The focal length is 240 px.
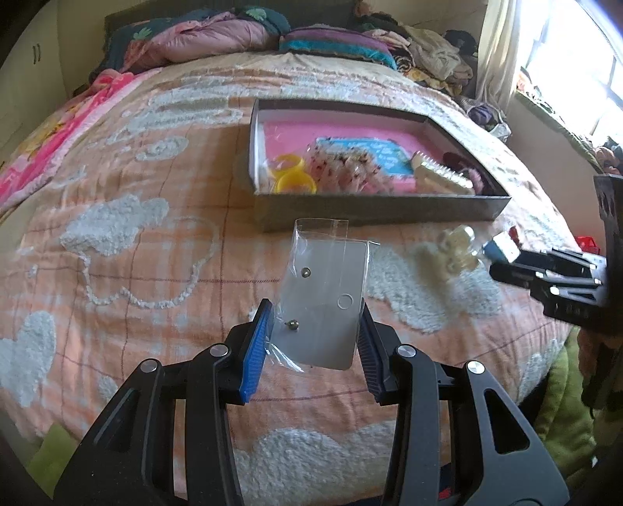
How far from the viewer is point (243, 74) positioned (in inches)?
19.52

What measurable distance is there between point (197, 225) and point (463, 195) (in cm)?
24.7

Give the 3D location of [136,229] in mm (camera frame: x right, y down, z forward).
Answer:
(-159, -17, 177)

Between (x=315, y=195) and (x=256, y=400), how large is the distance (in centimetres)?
14.3

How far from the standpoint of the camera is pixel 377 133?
0.33 m

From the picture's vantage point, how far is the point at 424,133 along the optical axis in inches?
14.24

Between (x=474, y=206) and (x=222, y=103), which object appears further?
(x=222, y=103)

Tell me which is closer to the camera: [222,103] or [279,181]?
[279,181]

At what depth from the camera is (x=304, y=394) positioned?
0.417ft

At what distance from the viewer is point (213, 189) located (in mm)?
216

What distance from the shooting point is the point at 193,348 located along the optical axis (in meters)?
0.13

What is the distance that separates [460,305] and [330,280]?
139 millimetres

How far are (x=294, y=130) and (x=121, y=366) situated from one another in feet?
1.09

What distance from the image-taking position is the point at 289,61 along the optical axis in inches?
28.82

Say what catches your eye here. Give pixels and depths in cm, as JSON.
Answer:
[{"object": "open dark box", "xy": [374, 212], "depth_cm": 19.6}, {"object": "peach bedspread", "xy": [156, 241], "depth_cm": 17.2}, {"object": "white earring card", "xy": [325, 304], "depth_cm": 11.1}]

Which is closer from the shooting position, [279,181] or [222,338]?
[222,338]

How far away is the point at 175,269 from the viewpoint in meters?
0.16

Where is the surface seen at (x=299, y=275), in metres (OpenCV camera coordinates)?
(-0.006, 0.014, 0.119)
